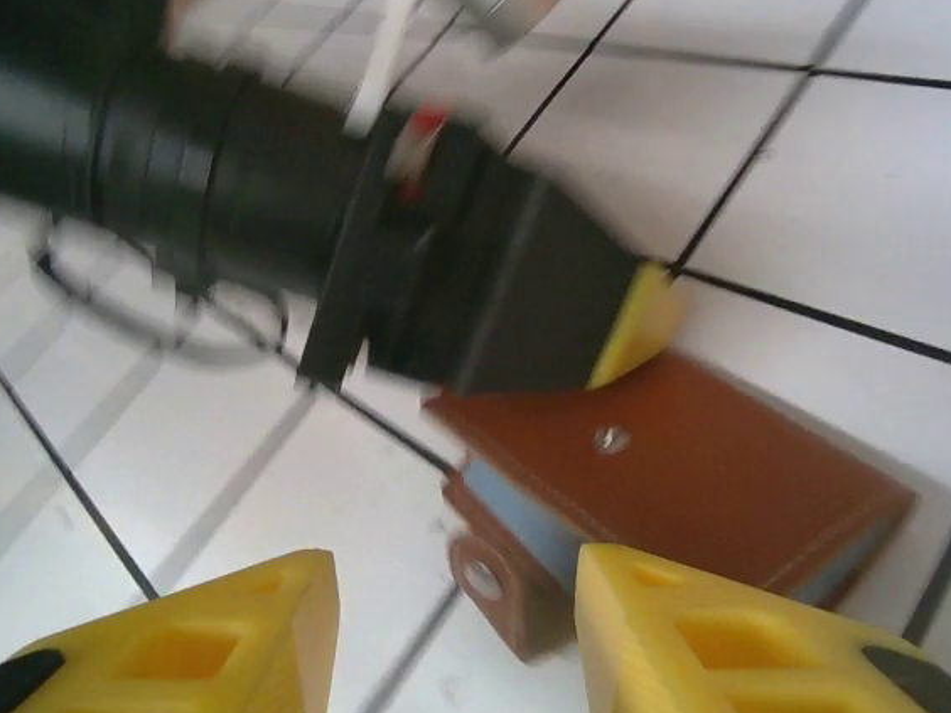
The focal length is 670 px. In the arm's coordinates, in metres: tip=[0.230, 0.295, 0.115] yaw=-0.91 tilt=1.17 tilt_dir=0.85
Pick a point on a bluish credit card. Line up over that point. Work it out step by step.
Bluish credit card: at (553, 523)
Going straight down, the gripper lands at: (623, 699)
Error right in the picture: about 0.001 m
Error up in the picture: about 0.029 m
Picture right, in the arm's axes = (cos(yaw), sin(yaw)) = (cos(-0.91), sin(-0.91)) = (0.614, -0.790)
Picture up, in the arm's axes = (-sin(yaw), cos(yaw)) = (0.790, 0.614)
Move = error right * picture right + error up * picture up = 0.001 * (0.614, -0.790) + 0.029 * (0.790, 0.614) = (0.024, 0.017) m
New position = tip + move = (0.230, 0.295) + (0.024, 0.017) = (0.254, 0.312) m
Distance to move = sqrt(0.024^2 + 0.017^2) = 0.029 m
Lined up before the move (within 0.02 m)? 0.029 >= 0.02, so no
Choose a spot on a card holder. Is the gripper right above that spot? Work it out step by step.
Card holder: at (714, 472)
Going straight down, the gripper lands at: (623, 699)
Error right in the picture: about 0.035 m
Error up in the picture: about 0.036 m
Picture right, in the arm's axes = (cos(yaw), sin(yaw)) = (cos(-0.91), sin(-0.91)) = (0.614, -0.790)
Picture up, in the arm's axes = (-sin(yaw), cos(yaw)) = (0.790, 0.614)
Move = error right * picture right + error up * picture up = 0.035 * (0.614, -0.790) + 0.036 * (0.790, 0.614) = (0.050, -0.006) m
New position = tip + move = (0.230, 0.295) + (0.050, -0.006) = (0.280, 0.289) m
Distance to move = sqrt(0.050^2 + (-0.006)^2) = 0.050 m
Lined up (within 0.02 m)? 0.050 >= 0.02, so no
